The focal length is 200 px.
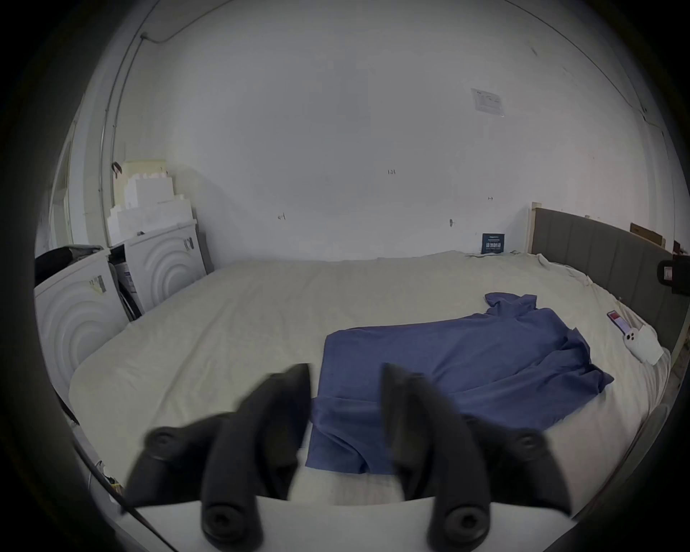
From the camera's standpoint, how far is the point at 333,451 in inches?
8.67

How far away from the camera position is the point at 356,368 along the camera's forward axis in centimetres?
37.6

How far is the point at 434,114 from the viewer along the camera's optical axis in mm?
818

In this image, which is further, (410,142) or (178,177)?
(178,177)

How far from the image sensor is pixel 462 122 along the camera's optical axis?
807 millimetres

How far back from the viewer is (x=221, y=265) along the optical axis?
50.45 inches

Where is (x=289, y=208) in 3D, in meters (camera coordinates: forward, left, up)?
(1.100, 0.319, 0.390)

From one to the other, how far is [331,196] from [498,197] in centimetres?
100.6

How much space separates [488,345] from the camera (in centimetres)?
37.1

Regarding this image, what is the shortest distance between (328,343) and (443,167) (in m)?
1.058

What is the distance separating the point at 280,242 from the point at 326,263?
1.196 feet

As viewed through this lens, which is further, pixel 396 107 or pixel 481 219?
pixel 481 219

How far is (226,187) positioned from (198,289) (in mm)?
691

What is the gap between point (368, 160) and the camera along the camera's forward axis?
963mm

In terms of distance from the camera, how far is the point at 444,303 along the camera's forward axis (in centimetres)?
56.7

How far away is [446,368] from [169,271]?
1287 millimetres

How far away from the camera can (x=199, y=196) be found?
1.111 m

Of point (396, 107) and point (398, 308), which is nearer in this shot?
point (398, 308)

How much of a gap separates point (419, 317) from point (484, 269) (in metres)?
0.516

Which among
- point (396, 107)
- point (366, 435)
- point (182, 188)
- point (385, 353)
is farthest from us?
point (182, 188)

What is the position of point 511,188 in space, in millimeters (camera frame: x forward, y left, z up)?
(901, -1022, 540)

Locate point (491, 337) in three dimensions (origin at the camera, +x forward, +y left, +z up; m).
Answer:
(0.390, -0.347, -0.144)

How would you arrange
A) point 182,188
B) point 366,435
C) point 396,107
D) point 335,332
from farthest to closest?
point 182,188
point 396,107
point 335,332
point 366,435
